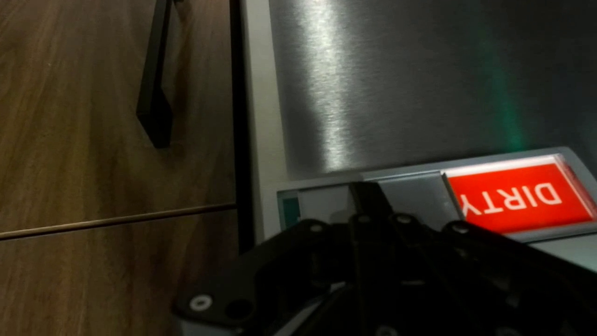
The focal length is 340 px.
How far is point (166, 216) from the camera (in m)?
0.210
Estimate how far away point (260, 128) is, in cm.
21.5
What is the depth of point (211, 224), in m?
0.205
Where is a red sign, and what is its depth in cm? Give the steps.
Position in the image: (525, 199)
Endpoints: (460, 205), (578, 192)
Apparent span = sqrt((578 - 460)**2 + (205 - 192)**2) = 119 px
True span ~ 6.4 cm
Depth = focal length * true span / apparent span = 340 * 6.4 / 119 = 18.3 cm
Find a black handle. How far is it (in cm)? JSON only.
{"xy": [154, 111], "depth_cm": 22.1}
